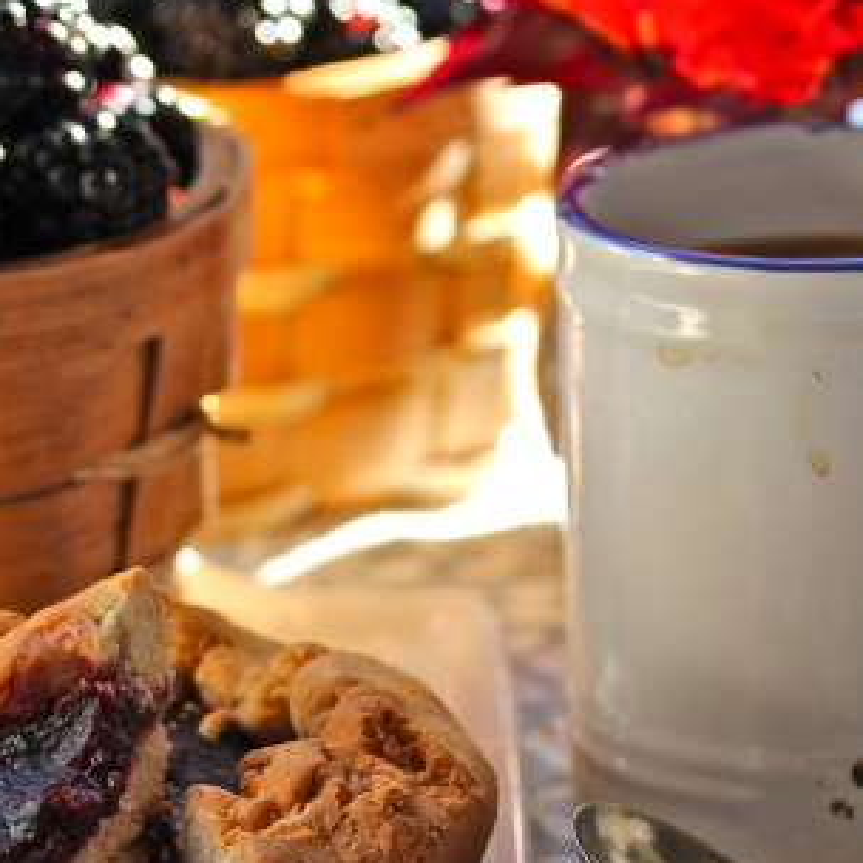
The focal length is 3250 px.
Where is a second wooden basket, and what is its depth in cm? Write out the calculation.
Position in the image: (378, 273)
Edge pixels: (316, 501), (441, 46)
Span in pixels = √((441 − 316)² + (501 − 46)²) = 472 px
Physical span ≈ 8.1 cm
Distance = focal length × physical span / span in pixels = 3250 × 8.1 / 472 = 55.8 cm
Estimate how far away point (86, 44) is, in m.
0.480
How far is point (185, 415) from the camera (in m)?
0.498
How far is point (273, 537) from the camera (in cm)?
56.5
